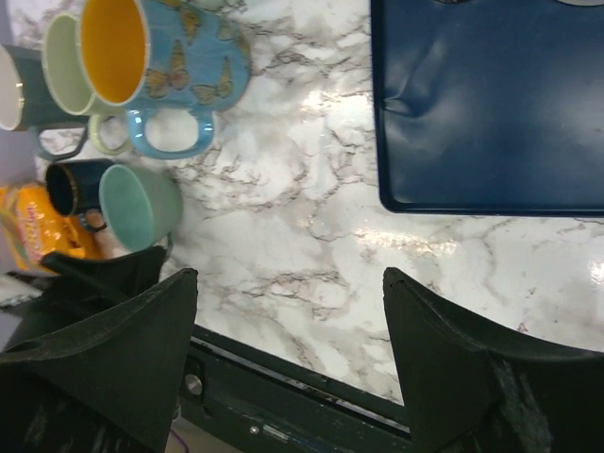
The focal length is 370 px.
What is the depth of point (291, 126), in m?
0.34
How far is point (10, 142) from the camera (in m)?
0.58
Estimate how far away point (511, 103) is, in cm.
24.5
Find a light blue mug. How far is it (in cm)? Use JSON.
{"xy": [154, 54], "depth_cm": 25.2}
